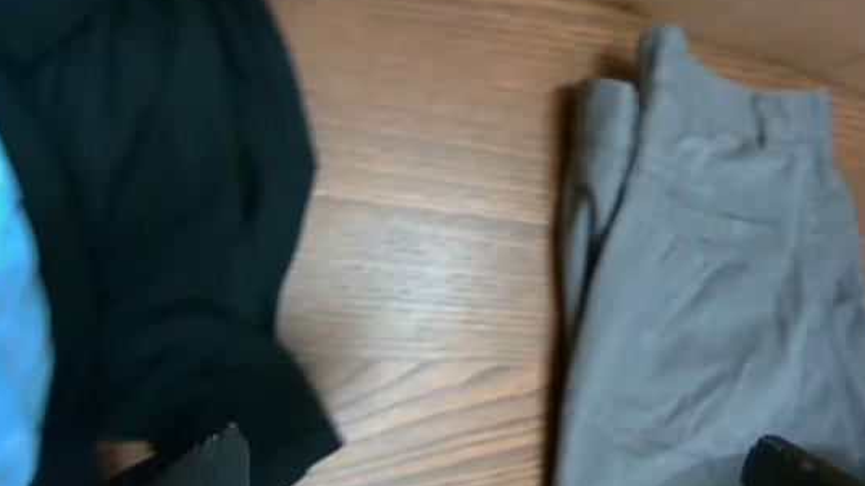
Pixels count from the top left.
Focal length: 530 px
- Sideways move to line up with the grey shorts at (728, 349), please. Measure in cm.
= right 16.9
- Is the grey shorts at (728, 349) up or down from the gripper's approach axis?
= down
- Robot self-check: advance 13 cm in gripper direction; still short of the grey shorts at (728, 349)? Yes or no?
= yes
